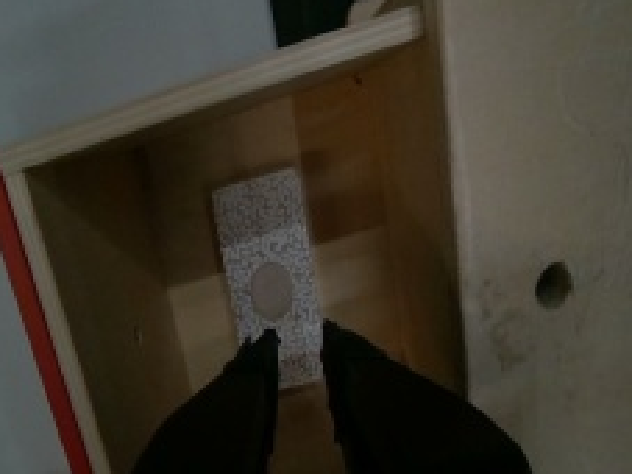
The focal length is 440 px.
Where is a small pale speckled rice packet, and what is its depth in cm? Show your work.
Pixel: (268, 241)
Edges: (229, 288), (316, 272)
Span in pixels = √((316 − 229)² + (288 − 272)²) = 88 px
Actual span ≈ 3.7 cm
Distance = focal length × actual span / span in pixels = 440 × 3.7 / 88 = 18.5 cm
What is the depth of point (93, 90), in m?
0.192
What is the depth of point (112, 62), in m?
0.190
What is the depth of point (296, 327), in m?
0.186
